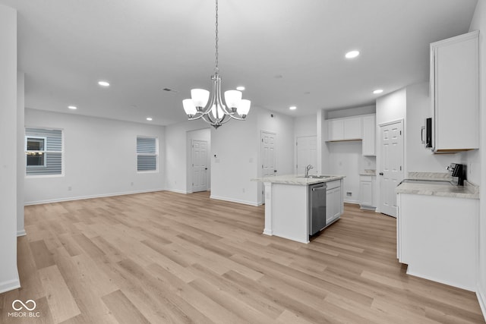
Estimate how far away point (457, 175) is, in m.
2.793
